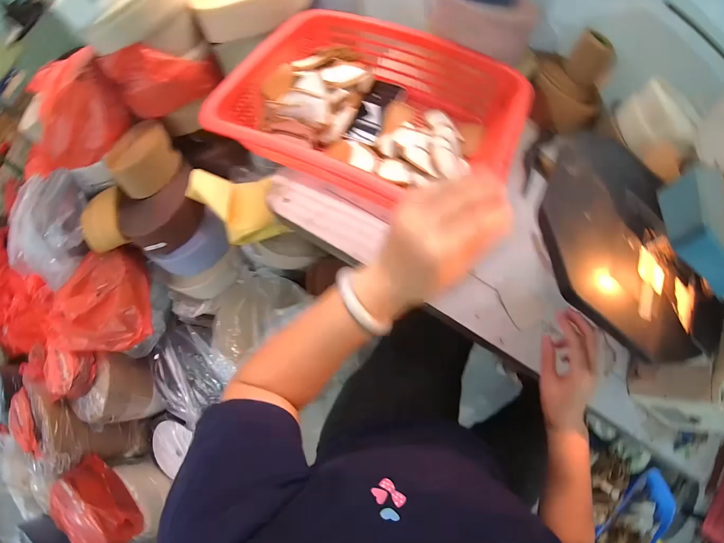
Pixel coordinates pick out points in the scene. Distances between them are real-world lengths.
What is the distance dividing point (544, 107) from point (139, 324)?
1.063 m

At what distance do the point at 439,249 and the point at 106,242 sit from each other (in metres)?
0.800

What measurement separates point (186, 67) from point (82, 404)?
97.2 centimetres

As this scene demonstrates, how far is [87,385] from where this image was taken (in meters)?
0.660

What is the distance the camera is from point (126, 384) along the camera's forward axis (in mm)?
813

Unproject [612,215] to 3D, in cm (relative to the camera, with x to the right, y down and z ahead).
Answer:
(26.7, -6.1, 26.9)

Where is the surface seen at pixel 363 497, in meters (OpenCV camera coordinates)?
(0.002, 0.171, 0.205)

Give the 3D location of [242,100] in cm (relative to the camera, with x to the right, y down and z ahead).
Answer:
(-18.1, -26.4, 42.7)

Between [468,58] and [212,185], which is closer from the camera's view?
[468,58]

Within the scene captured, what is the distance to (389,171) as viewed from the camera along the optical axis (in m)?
0.457

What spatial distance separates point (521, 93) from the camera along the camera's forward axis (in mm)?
369

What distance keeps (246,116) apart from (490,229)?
0.397 meters

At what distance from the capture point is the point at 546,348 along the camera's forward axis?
353mm

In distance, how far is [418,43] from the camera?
414 millimetres

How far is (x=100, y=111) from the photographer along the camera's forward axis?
0.499 meters

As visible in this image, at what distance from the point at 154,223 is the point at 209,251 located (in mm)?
157

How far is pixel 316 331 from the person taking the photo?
0.317m

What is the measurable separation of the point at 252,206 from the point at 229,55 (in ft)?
1.199

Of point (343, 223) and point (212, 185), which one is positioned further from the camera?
point (212, 185)

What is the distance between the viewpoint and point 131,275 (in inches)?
28.03
